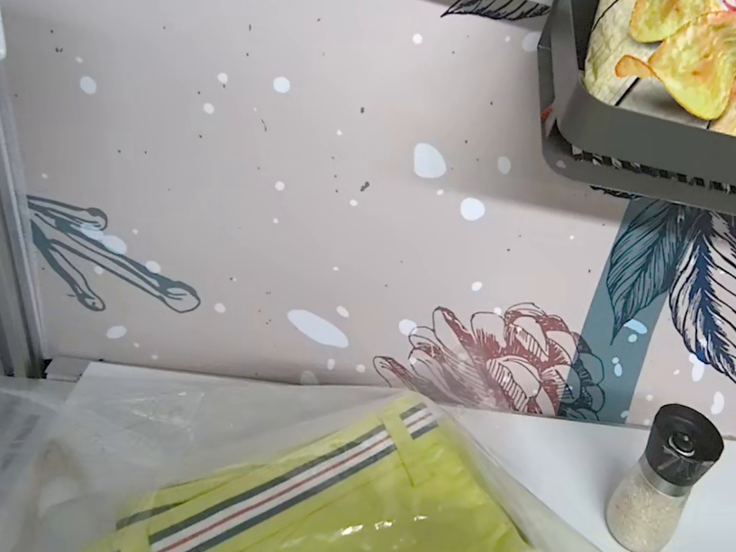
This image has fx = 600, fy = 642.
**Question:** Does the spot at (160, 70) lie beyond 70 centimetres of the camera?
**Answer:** Nope

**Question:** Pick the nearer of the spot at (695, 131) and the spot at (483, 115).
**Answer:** The spot at (695, 131)

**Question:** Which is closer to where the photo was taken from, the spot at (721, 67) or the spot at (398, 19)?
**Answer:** The spot at (721, 67)

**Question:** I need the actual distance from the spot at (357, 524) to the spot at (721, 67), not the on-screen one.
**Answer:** 34.2 centimetres

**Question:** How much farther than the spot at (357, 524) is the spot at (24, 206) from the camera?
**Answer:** 23.2 centimetres

